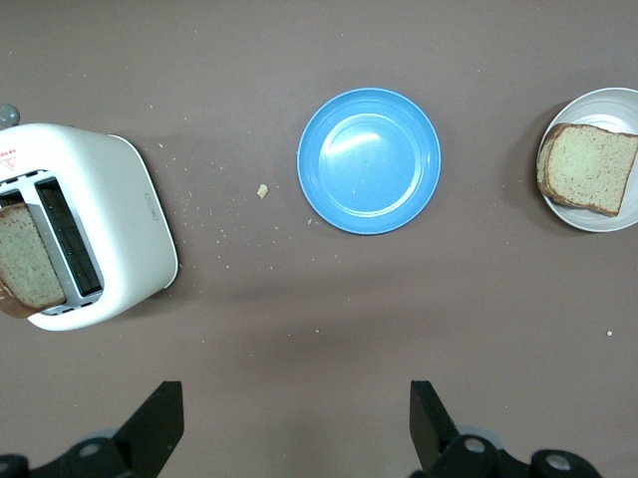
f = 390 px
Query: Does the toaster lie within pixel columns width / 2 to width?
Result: no
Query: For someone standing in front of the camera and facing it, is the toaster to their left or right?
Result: right
